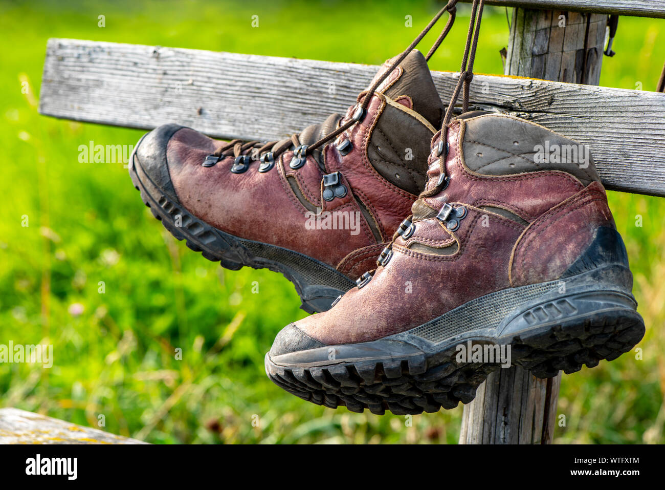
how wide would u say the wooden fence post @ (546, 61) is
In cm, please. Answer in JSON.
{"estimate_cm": 8.3}
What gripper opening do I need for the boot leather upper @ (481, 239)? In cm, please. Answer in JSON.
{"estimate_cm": 11.3}
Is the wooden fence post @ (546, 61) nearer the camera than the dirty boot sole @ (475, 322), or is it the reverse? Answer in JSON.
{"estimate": "dirty boot sole"}
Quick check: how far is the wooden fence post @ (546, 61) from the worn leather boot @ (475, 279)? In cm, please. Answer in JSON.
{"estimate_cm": 24.6}
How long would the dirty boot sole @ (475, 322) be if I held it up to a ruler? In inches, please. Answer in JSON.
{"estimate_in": 10.7}
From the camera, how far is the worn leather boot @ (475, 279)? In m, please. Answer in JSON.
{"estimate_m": 0.681}
